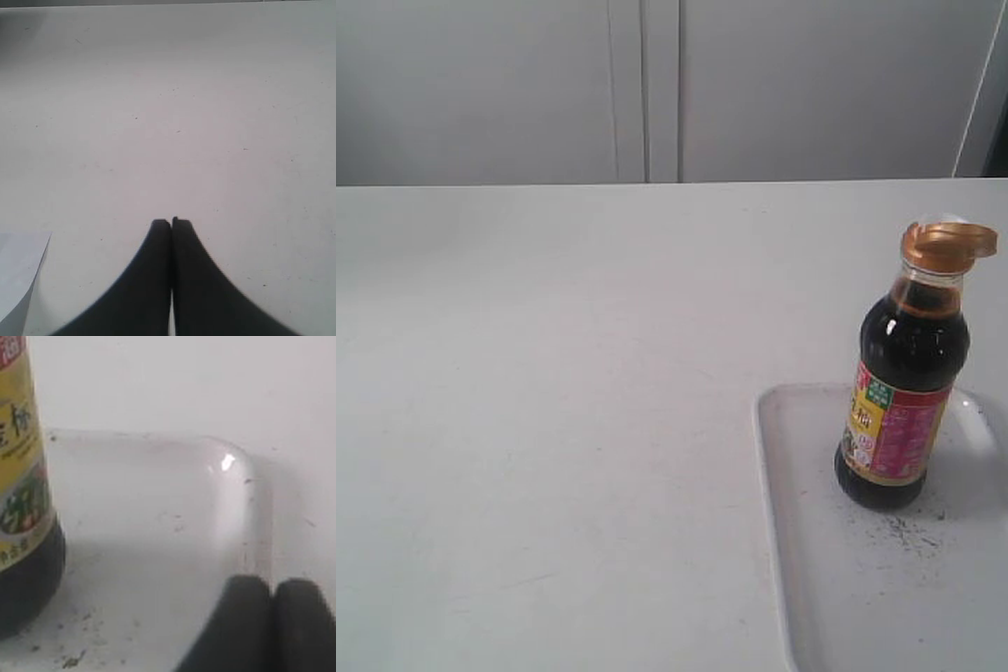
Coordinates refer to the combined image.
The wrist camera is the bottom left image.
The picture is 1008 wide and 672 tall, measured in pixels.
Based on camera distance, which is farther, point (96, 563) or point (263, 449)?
point (263, 449)

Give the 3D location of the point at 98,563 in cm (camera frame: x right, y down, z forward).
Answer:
(-2.8, 2.4, 34.7)

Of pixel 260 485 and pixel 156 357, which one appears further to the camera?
pixel 156 357

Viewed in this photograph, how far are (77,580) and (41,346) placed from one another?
0.19 meters

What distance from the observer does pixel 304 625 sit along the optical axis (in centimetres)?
10.0

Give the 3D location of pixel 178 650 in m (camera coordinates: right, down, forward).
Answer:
(0.005, 0.054, 0.311)

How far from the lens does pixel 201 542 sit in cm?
35.2

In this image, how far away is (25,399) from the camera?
0.27 m

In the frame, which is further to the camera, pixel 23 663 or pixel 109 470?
pixel 109 470

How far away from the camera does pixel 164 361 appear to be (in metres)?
0.46

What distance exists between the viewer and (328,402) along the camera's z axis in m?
0.43

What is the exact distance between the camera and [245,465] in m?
0.38

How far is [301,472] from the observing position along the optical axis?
385 millimetres

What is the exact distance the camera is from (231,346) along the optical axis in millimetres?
473

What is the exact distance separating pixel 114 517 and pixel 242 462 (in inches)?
2.57

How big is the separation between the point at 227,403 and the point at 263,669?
13.62 inches

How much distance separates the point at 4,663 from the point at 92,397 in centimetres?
17.3

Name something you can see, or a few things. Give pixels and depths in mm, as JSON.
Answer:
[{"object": "tray", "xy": [162, 492], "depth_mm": 377}]
